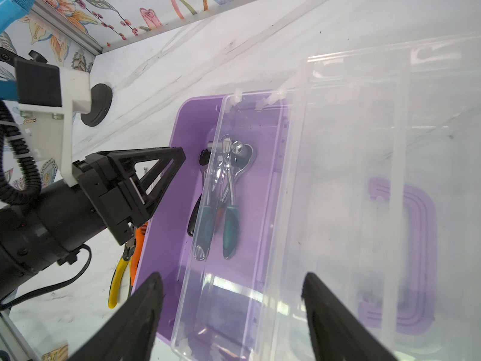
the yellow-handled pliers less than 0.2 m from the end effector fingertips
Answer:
no
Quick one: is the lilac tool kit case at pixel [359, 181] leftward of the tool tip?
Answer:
no
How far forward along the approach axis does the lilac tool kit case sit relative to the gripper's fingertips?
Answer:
Looking down the gripper's axis, the fingertips are behind the lilac tool kit case by 0.132 m.
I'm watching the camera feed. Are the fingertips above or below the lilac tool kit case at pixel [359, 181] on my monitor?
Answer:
In the 2D image, the fingertips are below the lilac tool kit case at pixel [359, 181].
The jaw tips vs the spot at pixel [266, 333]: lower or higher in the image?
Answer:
The jaw tips are higher in the image.
